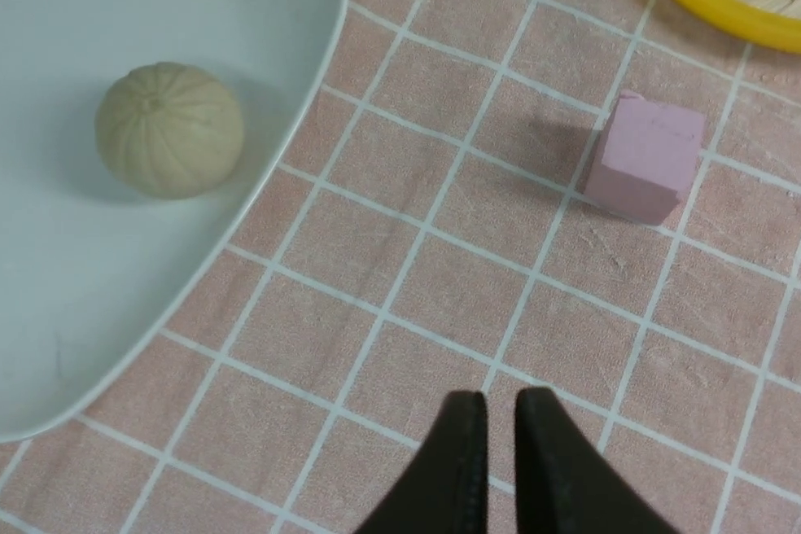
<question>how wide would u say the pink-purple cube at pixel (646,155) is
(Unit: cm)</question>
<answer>About 3.8 centimetres across.</answer>
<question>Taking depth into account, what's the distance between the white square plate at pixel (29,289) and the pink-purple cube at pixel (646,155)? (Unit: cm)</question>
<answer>24.1 centimetres</answer>
